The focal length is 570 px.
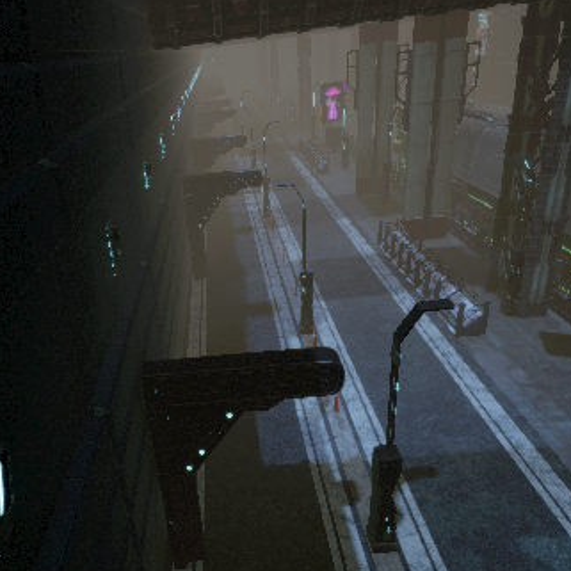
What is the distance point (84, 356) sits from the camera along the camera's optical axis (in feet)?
22.9

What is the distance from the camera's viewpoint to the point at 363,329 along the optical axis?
22394mm

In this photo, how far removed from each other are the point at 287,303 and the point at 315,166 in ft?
92.9

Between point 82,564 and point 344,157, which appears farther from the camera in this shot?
point 344,157

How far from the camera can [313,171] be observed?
5055cm

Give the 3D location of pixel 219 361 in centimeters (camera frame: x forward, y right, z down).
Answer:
(1022, -123, 141)

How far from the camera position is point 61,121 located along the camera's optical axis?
6.37 meters

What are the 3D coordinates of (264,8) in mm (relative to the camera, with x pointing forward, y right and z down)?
(17508, -798, -7737)

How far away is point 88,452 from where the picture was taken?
6231mm

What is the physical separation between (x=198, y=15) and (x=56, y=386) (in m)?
14.6

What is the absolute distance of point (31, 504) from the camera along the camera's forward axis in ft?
15.0

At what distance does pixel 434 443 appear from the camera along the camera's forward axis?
1582cm

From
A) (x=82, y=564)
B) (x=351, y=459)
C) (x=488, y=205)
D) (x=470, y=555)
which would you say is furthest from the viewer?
(x=488, y=205)

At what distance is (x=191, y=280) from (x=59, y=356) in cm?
2251

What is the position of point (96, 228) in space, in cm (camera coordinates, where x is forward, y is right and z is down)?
(854, -291, -87)

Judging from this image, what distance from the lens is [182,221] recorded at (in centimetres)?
2420

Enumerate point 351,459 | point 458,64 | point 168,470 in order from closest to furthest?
point 168,470, point 351,459, point 458,64

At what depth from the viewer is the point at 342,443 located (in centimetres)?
1579

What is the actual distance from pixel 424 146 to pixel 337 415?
17290mm

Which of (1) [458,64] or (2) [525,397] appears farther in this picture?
(1) [458,64]

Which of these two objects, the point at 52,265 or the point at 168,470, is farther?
the point at 168,470

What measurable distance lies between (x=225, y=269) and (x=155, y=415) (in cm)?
1967

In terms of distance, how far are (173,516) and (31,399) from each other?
713 cm
